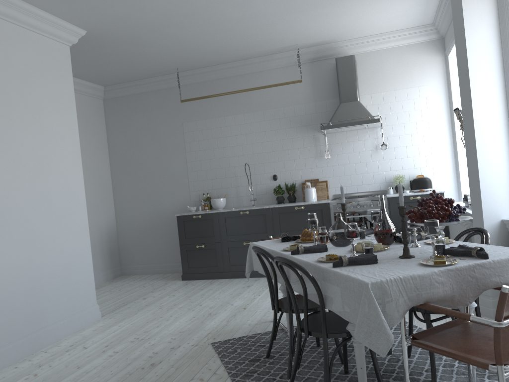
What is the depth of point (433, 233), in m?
2.394
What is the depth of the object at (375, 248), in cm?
293.4
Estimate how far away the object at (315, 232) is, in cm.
328.8
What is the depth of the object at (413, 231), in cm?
287.2
